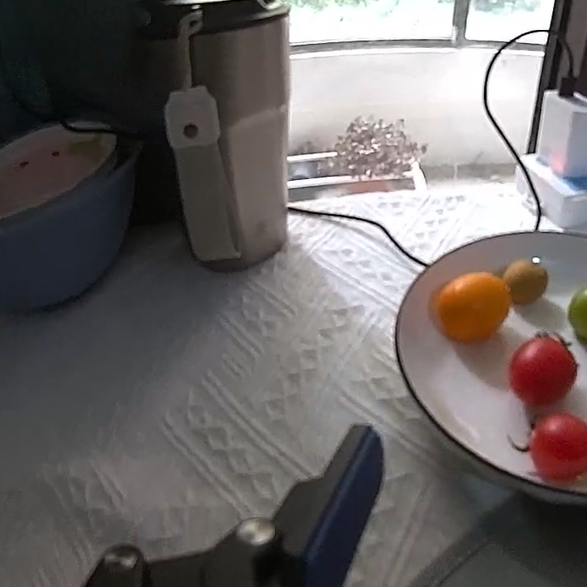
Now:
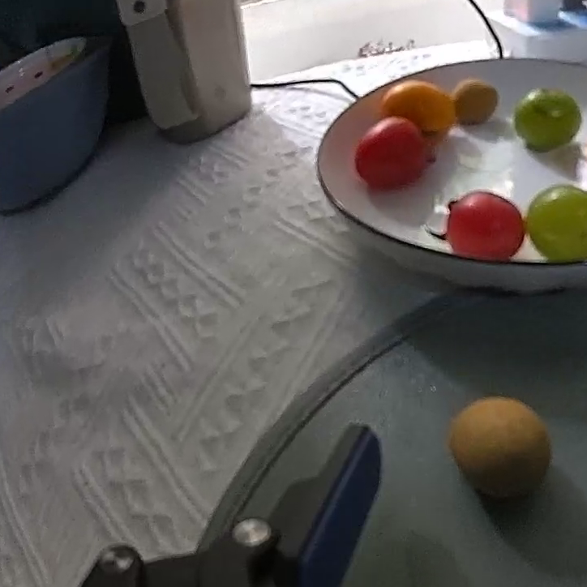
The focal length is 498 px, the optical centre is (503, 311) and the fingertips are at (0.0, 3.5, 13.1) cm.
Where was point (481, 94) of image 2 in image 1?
[534, 279]
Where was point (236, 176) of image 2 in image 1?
[286, 330]
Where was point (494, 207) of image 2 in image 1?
[572, 431]
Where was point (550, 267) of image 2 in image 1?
out of view
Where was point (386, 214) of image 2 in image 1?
[461, 413]
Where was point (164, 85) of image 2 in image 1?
[209, 219]
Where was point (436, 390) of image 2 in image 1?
out of view
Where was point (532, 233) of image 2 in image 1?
out of view
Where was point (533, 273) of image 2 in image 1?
out of view
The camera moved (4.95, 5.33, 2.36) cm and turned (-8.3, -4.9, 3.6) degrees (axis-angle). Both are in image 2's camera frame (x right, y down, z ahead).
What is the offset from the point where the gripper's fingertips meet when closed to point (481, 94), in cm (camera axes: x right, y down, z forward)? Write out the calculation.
Match in image 1: (534, 279)
Lens distortion: too large to triangulate
Estimated depth ≈ 24.2 cm
Right of the camera ≈ -1.2 cm
Down from the camera ≈ -11.3 cm
From the fingertips = (right, down, depth) − fingertips = (-1.2, -11.3, 24.2) − (0.0, 3.5, 13.1) = (-1.2, -14.8, 11.1) cm
Between the fingers? no
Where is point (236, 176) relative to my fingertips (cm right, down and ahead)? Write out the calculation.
Match in image 1: (286, 330)
Lens distortion: too large to triangulate
Estimated depth ≈ 23.3 cm
Right of the camera ≈ -14.4 cm
Down from the camera ≈ -7.3 cm
From the fingertips = (right, down, depth) − fingertips = (-14.4, -7.3, 23.3) − (0.0, 3.5, 13.1) = (-14.4, -10.8, 10.2) cm
Between the fingers? no
